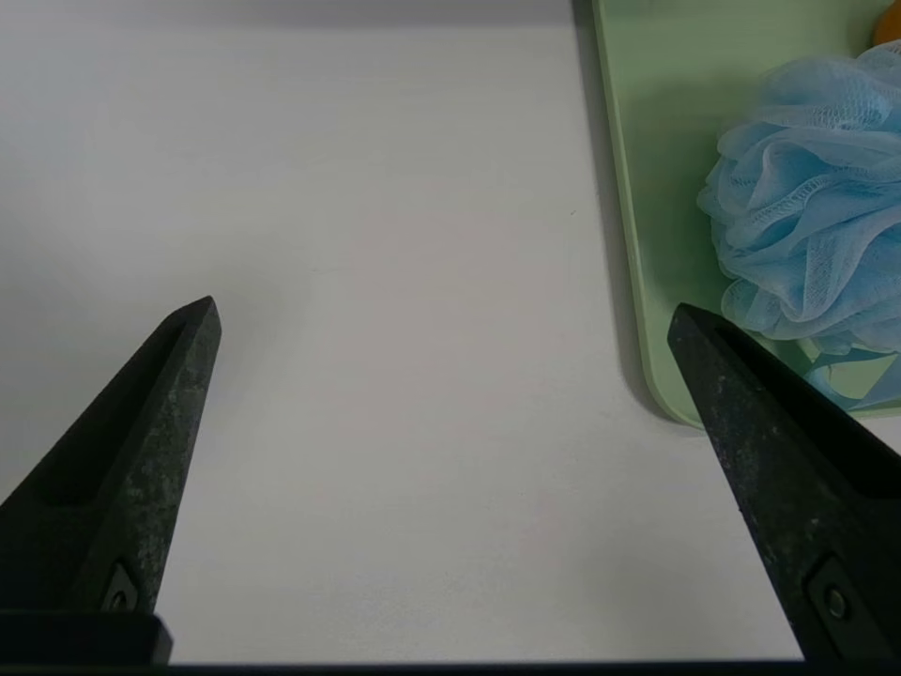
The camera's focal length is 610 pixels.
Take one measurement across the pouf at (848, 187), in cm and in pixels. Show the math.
True span ≈ 13.4 cm
Opposite edges: (848, 57), (848, 360)
Apparent span = 360 - 57 = 303 px
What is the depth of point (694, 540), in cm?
29.7
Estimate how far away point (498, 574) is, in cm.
28.3
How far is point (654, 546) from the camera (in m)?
0.294
